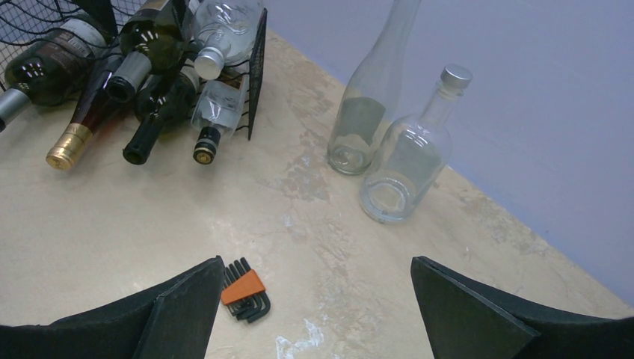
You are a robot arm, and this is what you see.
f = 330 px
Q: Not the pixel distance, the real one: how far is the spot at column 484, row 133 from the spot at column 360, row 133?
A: 24.3 centimeters.
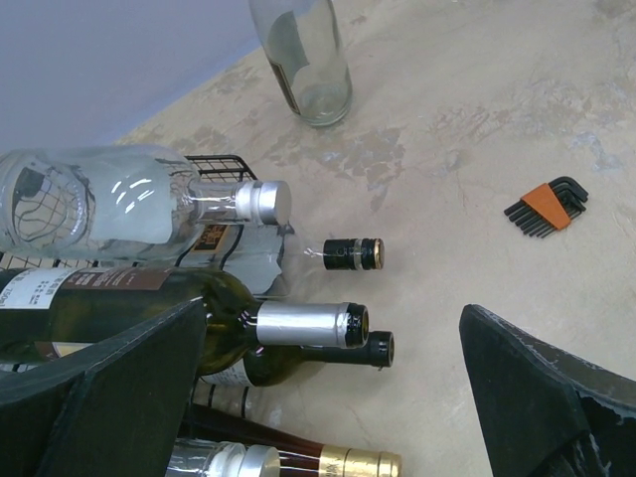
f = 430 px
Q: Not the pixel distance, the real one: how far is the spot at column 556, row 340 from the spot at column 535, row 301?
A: 3.9 centimeters.
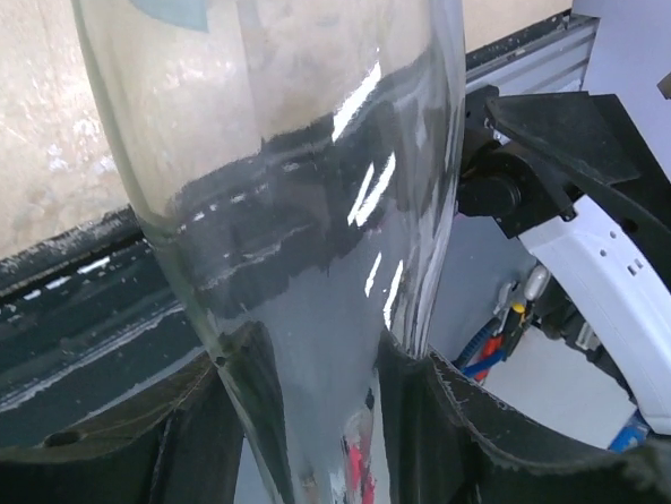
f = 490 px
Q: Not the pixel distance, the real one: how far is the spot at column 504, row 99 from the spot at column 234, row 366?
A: 16.1 centimeters.
